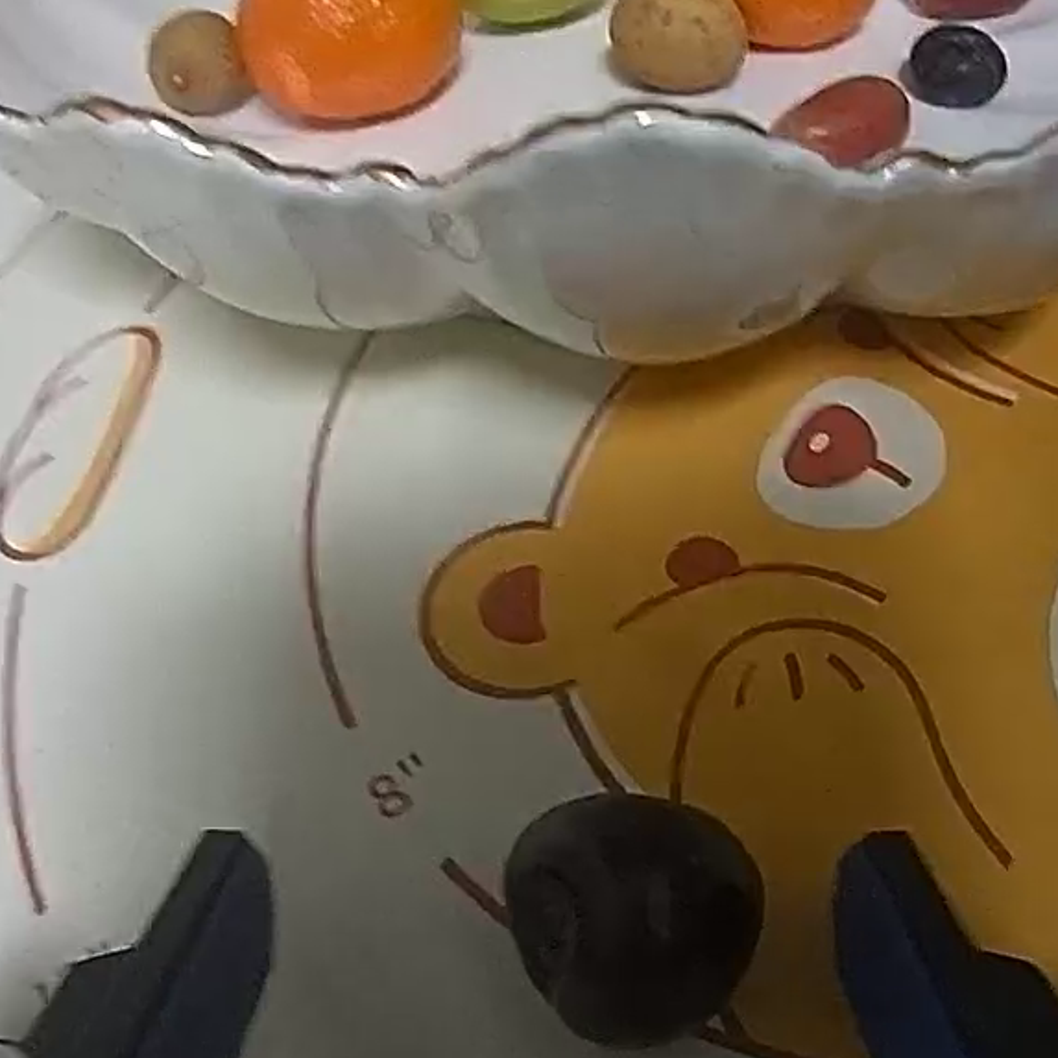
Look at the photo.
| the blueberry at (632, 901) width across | 26 mm |
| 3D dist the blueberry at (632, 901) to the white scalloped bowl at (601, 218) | 69 mm |
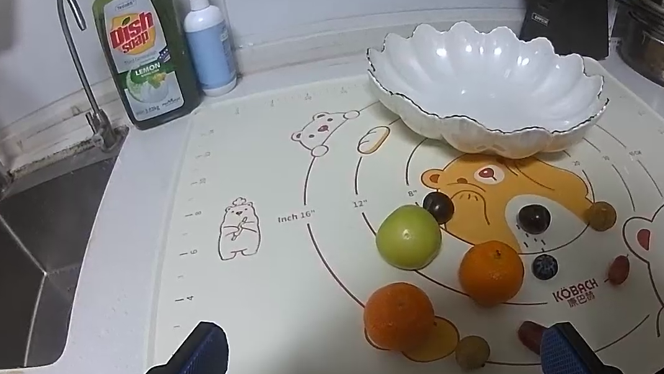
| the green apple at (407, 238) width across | 47 mm |
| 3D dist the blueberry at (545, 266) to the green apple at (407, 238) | 112 mm |
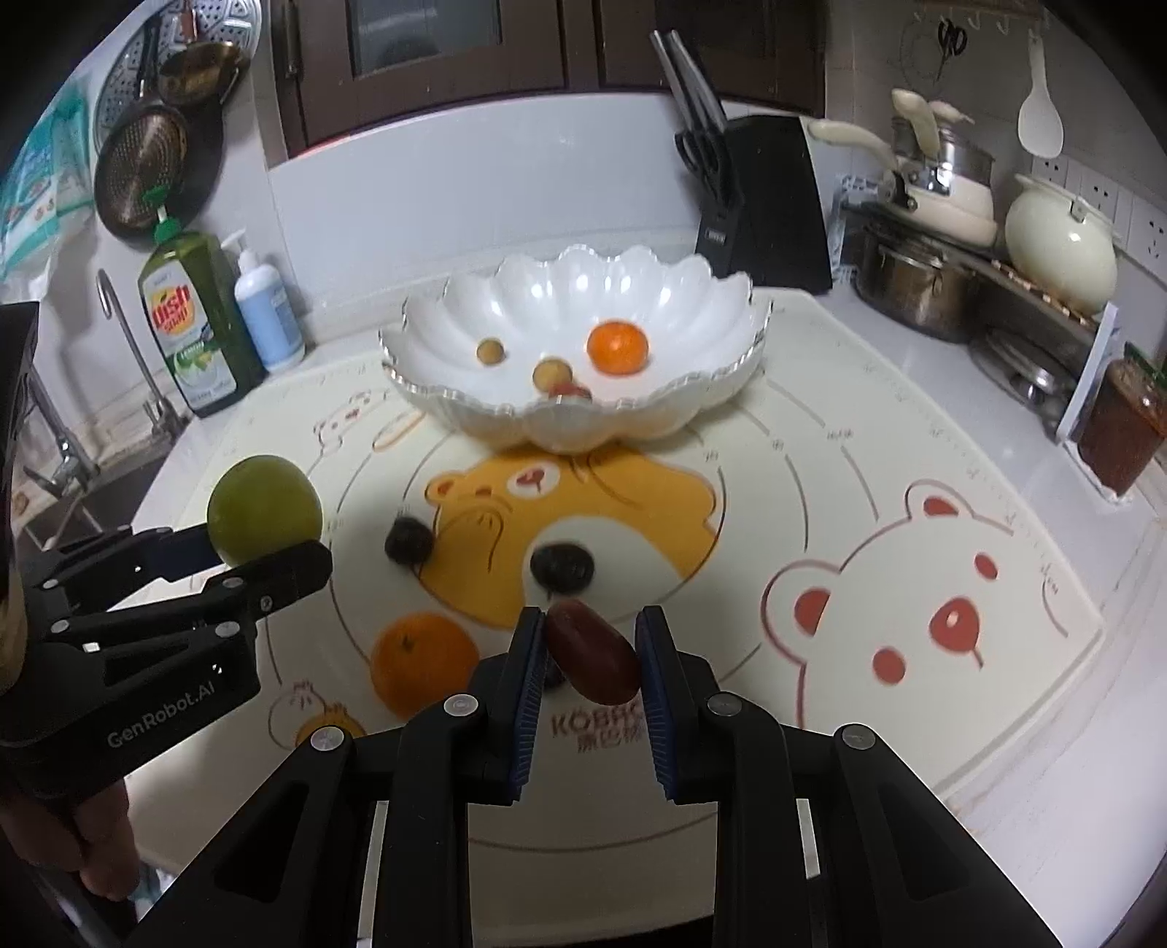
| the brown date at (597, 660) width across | 17 mm |
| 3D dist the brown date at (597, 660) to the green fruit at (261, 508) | 122 mm |
